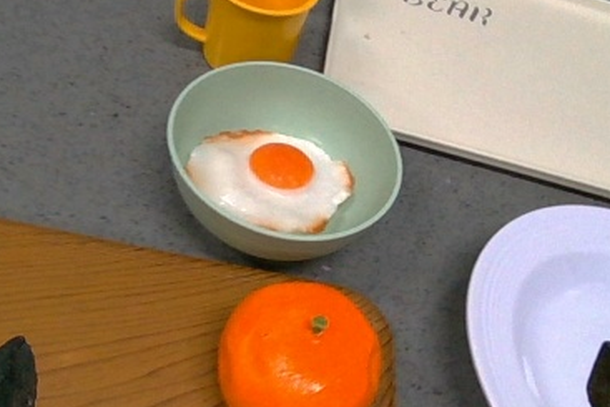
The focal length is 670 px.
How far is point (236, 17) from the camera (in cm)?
43.3
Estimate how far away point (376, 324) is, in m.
0.360
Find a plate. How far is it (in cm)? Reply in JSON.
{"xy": [577, 334], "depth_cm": 39.3}
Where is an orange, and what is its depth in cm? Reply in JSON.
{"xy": [298, 362], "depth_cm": 27.7}
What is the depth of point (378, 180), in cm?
38.7
